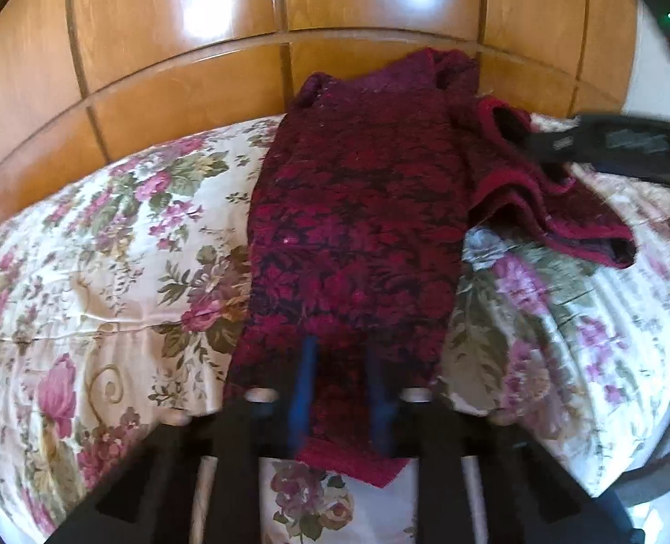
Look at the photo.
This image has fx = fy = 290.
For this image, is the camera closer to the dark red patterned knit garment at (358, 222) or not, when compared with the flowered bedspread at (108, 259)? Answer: yes
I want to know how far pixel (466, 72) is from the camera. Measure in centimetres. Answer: 35.1
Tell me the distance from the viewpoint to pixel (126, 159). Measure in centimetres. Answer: 32.6
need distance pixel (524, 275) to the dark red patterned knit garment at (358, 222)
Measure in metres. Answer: 0.112
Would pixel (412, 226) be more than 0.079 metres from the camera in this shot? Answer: yes
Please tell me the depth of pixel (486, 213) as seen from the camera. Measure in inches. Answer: 5.9
